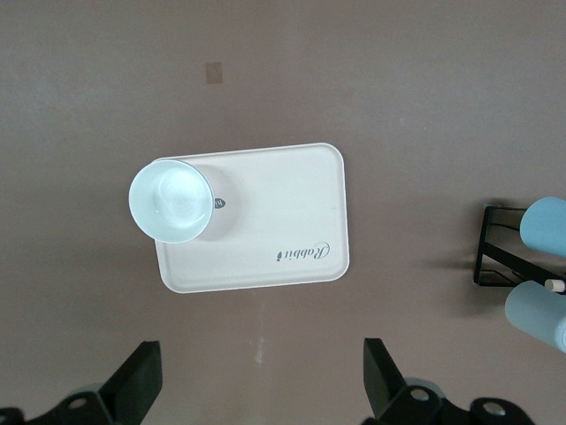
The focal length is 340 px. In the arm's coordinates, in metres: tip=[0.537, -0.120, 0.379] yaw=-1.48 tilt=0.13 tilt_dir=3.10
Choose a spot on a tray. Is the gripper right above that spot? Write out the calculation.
Tray: pixel (291, 204)
Going straight down, the gripper lands at: (283, 203)
Offset right in the image ≈ 0.013 m
Offset up in the image ≈ -0.002 m
Image right, in the arm's axes = (cos(yaw), sin(yaw)) = (cos(-1.48), sin(-1.48)) = (0.091, -0.996)
Image up, in the arm's axes = (-sin(yaw), cos(yaw)) = (0.996, 0.091)
Move = offset right × image right + offset up × image up = 0.013 × (0.091, -0.996) + (-0.002) × (0.996, 0.091) = (-0.001, -0.013) m
Goal = tip + move = (0.537, -0.120) + (-0.001, -0.013) = (0.536, -0.133) m
Distance to move = √((-0.001)² + (-0.013)²) = 0.013 m
Lined up (within 0.02 m)? 0.013 < 0.02, so yes
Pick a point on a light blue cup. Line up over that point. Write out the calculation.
Light blue cup: pixel (544, 225)
Going straight down, the gripper lands at: (283, 203)
Offset right in the image ≈ 0.335 m
Offset up in the image ≈ -0.016 m
Image right, in the arm's axes = (cos(yaw), sin(yaw)) = (cos(-1.48), sin(-1.48)) = (0.091, -0.996)
Image up, in the arm's axes = (-sin(yaw), cos(yaw)) = (0.996, 0.091)
Move = offset right × image right + offset up × image up = 0.335 × (0.091, -0.996) + (-0.016) × (0.996, 0.091) = (0.015, -0.335) m
Goal = tip + move = (0.537, -0.120) + (0.015, -0.335) = (0.552, -0.455) m
Distance to move = √(0.015² + (-0.335)²) = 0.335 m
Lined up to begin with (within 0.02 m)? 0.335 ≥ 0.02, so no
